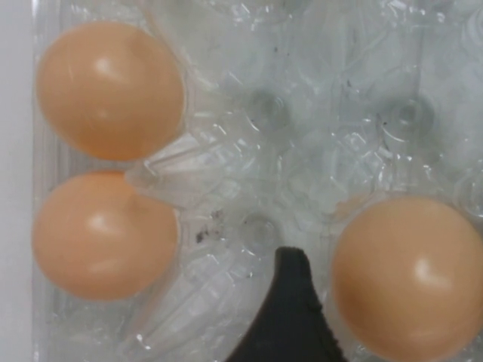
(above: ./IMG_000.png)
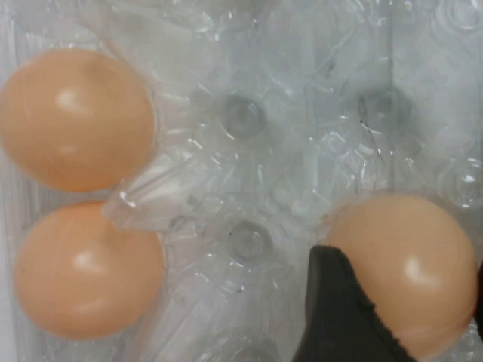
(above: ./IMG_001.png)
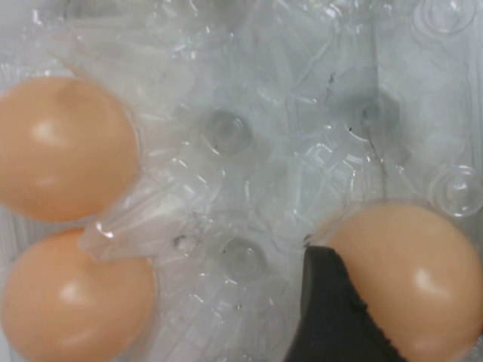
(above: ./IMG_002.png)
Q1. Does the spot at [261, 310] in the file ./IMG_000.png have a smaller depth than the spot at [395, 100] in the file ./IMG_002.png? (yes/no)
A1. yes

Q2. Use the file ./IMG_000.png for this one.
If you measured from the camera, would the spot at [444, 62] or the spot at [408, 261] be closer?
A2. spot at [408, 261]

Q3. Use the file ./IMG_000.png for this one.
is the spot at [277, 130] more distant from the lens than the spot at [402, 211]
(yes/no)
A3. yes

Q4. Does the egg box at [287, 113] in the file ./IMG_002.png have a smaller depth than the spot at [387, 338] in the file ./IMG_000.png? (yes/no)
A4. no

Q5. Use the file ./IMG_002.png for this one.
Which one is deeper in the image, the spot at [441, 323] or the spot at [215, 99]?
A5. spot at [215, 99]

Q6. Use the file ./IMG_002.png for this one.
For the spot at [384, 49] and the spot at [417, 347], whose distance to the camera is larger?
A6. spot at [384, 49]

